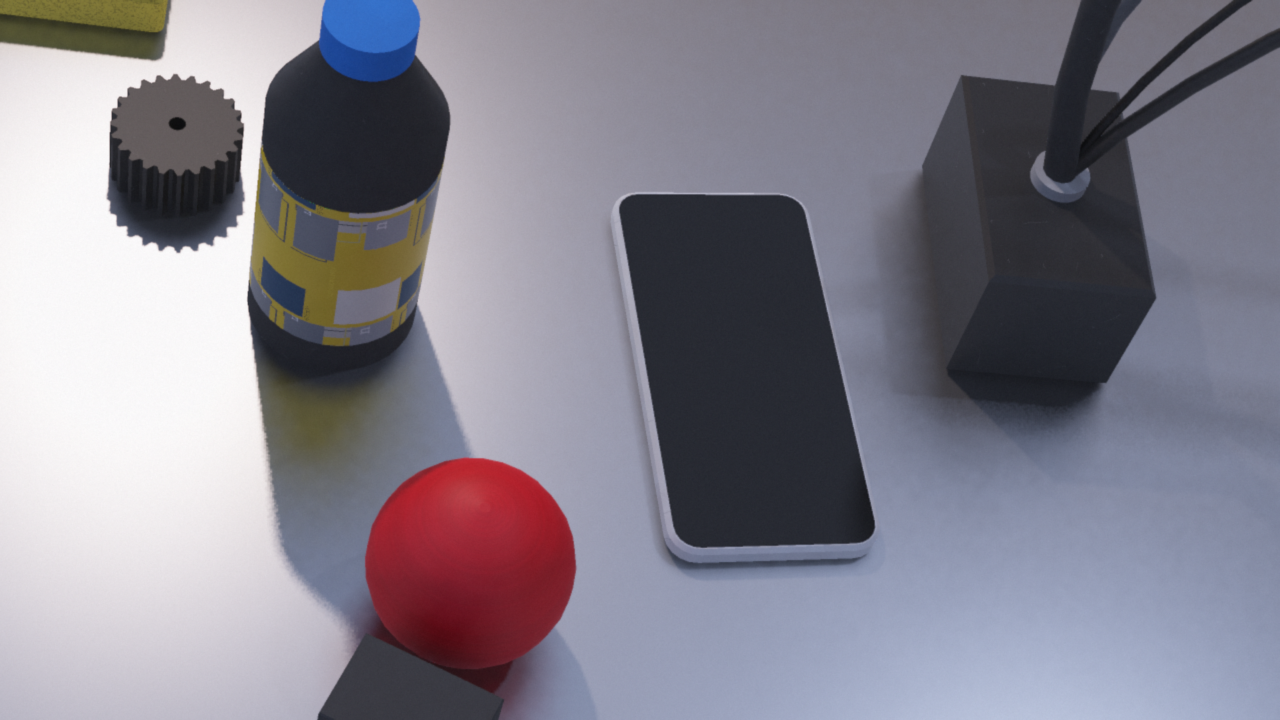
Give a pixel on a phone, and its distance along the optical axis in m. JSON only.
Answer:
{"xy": [741, 379], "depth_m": 0.872}

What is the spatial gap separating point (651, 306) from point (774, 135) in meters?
0.109

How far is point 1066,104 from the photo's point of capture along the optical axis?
852 mm

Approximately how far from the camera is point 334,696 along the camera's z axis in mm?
727

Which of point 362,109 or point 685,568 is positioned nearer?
point 362,109

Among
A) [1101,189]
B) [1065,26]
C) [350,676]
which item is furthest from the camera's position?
[1065,26]

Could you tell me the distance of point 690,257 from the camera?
0.900 metres

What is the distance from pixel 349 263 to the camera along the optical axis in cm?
80.3

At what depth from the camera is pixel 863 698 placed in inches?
32.11

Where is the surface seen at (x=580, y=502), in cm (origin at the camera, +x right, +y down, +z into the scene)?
(-2.0, 4.9, 84.0)

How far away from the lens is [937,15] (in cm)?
100.9

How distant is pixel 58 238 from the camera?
2.833 ft

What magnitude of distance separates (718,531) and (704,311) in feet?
0.305

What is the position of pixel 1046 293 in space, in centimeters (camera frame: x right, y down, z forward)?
(14.3, -2.3, 86.4)

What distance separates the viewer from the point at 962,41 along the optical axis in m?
1.003

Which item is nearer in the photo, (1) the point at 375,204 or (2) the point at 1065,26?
(1) the point at 375,204

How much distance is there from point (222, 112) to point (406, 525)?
0.665 feet

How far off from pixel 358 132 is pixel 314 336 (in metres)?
0.099

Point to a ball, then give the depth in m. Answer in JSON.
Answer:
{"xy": [470, 563], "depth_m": 0.746}
